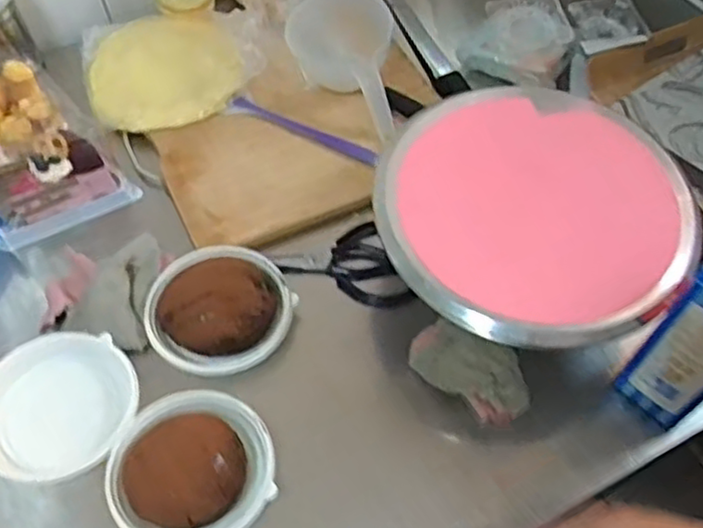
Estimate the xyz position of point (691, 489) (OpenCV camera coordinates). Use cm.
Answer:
(66.1, 43.9, 128.9)

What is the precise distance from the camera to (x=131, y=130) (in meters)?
0.826

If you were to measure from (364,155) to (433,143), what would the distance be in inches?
6.09

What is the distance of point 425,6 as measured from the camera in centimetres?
122.0

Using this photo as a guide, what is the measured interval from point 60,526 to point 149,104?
465mm

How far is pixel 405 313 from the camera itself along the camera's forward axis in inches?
27.41

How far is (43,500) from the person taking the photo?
0.613 meters

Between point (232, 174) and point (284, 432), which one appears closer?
point (284, 432)

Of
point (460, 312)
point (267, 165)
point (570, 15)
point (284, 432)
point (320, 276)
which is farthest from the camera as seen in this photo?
point (570, 15)

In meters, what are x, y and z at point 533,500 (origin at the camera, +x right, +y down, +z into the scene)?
(0.160, 0.208, 0.593)

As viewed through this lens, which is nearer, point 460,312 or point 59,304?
point 460,312

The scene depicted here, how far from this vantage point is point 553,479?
606 mm

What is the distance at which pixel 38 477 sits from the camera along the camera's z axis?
0.619 m

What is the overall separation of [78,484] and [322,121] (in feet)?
1.535

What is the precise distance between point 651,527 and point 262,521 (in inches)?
12.35

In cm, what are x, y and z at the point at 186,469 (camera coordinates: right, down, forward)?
(-13.3, 16.7, 56.9)

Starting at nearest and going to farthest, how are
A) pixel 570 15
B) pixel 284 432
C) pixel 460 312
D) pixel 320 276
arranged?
pixel 460 312
pixel 284 432
pixel 320 276
pixel 570 15

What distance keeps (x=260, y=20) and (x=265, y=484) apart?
1.814 feet

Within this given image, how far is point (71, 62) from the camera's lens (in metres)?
0.960

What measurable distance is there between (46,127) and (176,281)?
260 mm

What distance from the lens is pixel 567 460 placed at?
2.039 feet

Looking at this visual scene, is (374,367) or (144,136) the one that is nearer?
(374,367)

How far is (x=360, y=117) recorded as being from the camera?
81.1 cm
